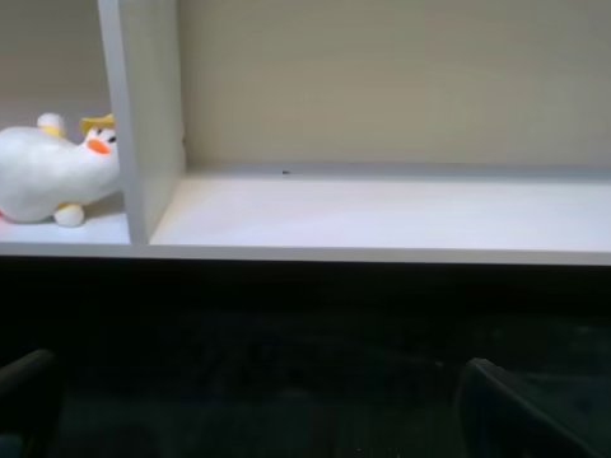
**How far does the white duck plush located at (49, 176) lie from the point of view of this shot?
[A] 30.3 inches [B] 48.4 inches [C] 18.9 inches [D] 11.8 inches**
D

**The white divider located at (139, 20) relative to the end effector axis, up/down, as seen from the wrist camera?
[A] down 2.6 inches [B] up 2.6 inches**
B

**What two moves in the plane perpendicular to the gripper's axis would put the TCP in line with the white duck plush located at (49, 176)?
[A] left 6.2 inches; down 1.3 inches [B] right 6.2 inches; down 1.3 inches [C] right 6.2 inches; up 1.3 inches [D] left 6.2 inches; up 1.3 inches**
A

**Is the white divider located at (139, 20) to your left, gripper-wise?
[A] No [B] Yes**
B

